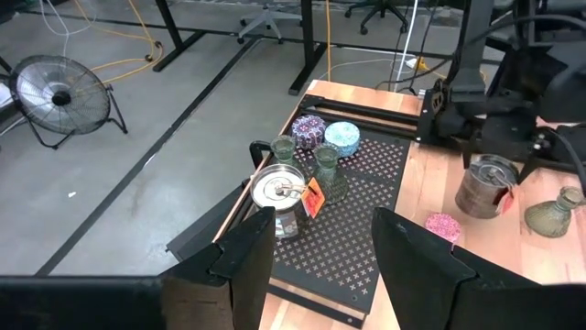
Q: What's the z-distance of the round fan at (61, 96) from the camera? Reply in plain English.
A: Roughly 1.93 metres from the viewpoint.
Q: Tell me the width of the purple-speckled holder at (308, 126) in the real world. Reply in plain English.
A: Something like 0.06 metres.
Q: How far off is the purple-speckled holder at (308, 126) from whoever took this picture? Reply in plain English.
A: 0.55 metres or so.
